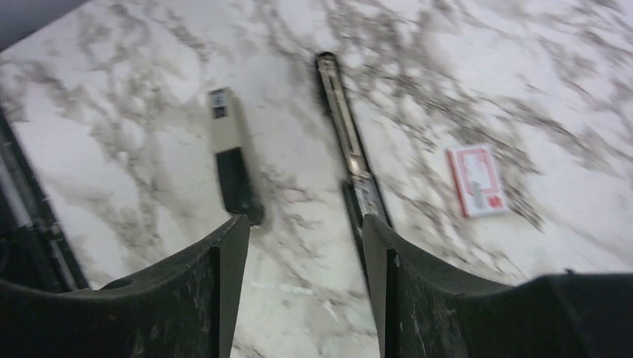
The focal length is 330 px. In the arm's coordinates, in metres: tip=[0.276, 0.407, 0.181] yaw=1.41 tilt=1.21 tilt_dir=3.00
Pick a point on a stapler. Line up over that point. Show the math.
Stapler: pixel (347, 127)
Where the gripper would land: (322, 258)
Offset right in the picture ≈ 0.026 m
Offset up in the picture ≈ 0.121 m
Picture right, in the arm's axes = (cos(yaw), sin(yaw)) = (cos(1.41), sin(1.41)) = (0.160, 0.987)
Picture up, in the arm's axes = (-sin(yaw), cos(yaw)) = (-0.987, 0.160)
Move = offset right · picture right + offset up · picture up = 0.026 · (0.160, 0.987) + 0.121 · (-0.987, 0.160) = (-0.115, 0.045) m
Goal = tip + move = (0.276, 0.407) + (-0.115, 0.045) = (0.161, 0.452) m
Length of the move = √((-0.115)² + 0.045²) = 0.123 m
Lined up before the move (within 0.02 m)? 0.123 ≥ 0.02, so no
